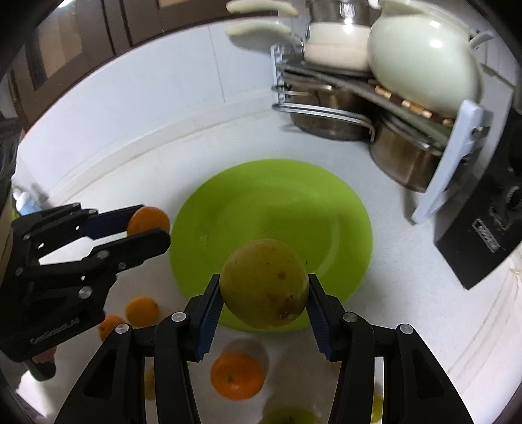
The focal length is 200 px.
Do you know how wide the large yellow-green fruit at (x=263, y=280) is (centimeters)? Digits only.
4.5
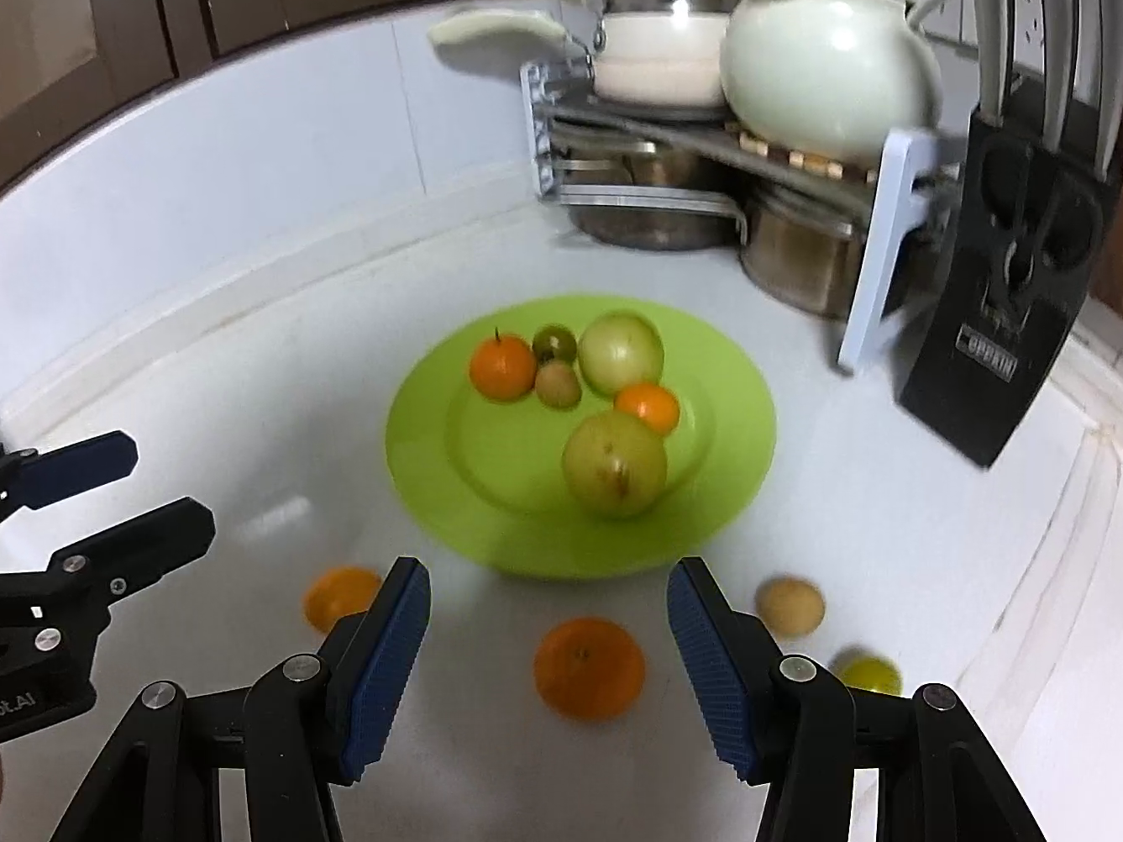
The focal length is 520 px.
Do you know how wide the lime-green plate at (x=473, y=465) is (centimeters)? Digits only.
21.3
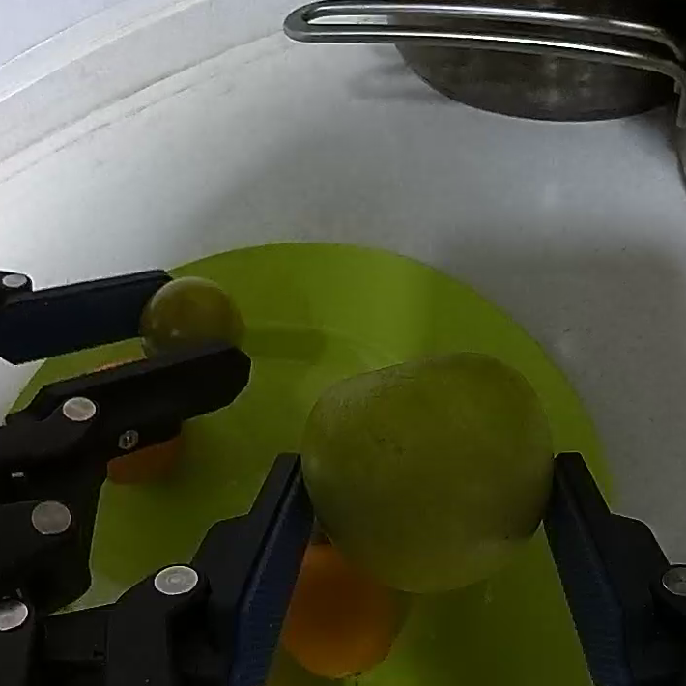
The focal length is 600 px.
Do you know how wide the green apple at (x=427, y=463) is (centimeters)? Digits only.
4.4
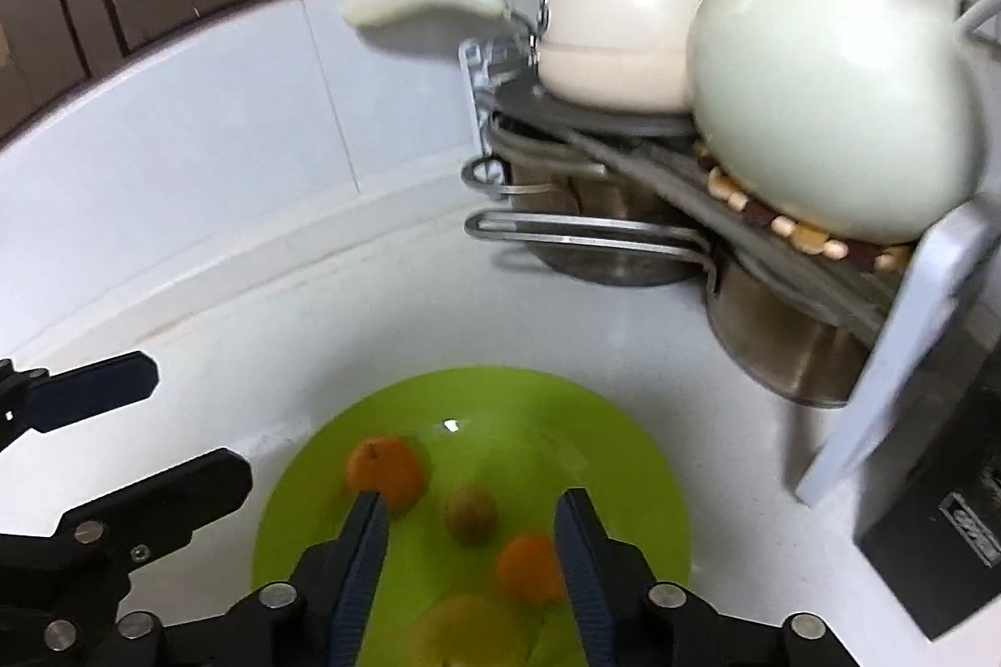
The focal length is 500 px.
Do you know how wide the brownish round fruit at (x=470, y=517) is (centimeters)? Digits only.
2.7
